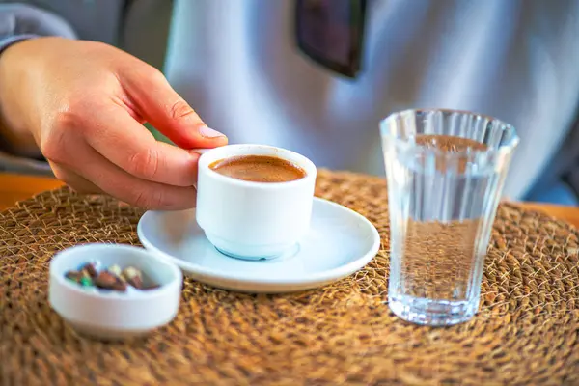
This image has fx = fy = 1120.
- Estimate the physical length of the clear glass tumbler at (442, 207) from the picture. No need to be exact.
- 11 cm
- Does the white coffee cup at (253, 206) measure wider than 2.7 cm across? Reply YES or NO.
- YES
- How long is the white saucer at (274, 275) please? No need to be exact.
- 13 cm
